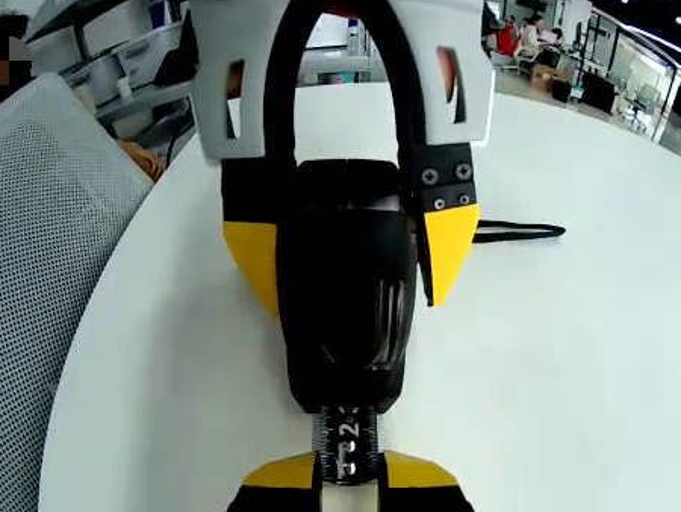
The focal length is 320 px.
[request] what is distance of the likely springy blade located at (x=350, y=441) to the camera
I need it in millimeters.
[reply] 106 mm
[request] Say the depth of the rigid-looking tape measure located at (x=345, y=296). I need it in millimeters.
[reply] 91 mm
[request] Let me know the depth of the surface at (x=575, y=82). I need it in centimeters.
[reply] 284.0 cm
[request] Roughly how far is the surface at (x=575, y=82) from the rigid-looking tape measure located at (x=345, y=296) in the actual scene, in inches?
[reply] 184.1 in
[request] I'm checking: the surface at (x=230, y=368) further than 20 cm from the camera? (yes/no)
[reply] No
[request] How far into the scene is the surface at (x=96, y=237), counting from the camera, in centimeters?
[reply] 22.5 cm
